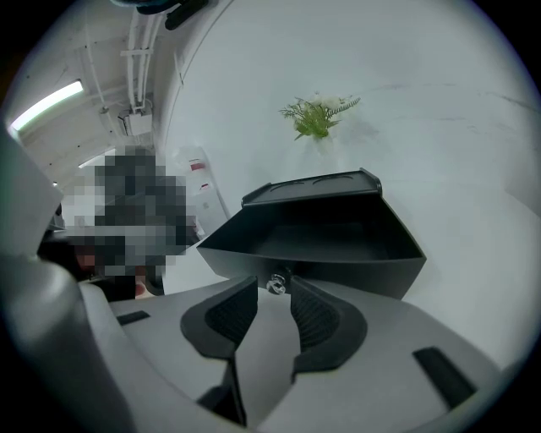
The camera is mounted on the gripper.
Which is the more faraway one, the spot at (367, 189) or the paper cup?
No paper cup in this image.
